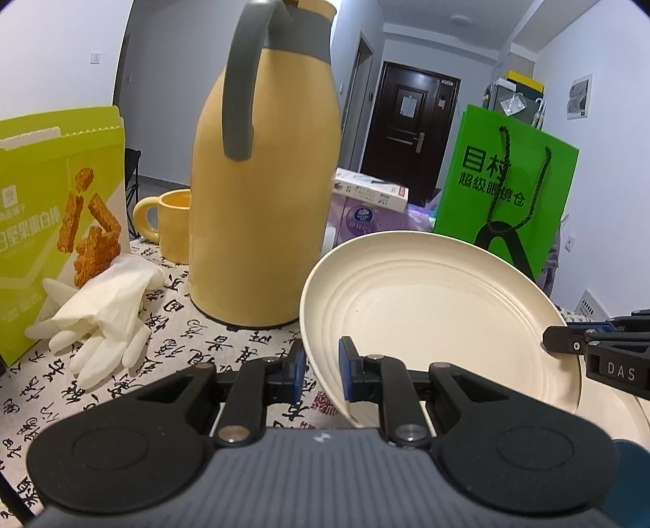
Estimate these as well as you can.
Query: ok so the yellow thermos jug at column 264, row 202 and the yellow mug at column 170, row 223, which one is further away from the camera in this shot
Result: the yellow mug
Query: In the actual world, the yellow mug at column 170, row 223 is how far from the point at column 392, row 16, in centimeters?
Result: 457.5 cm
Query: is the point at column 392, row 16 nearer to camera compared to the point at column 175, row 280
Result: no
Query: How far away does the point at column 456, row 35 sit from the point where this was shot, in centimeters?
Result: 305.0 cm
Query: how about the point at column 176, row 241, is it farther than 90 cm from the camera
Result: no
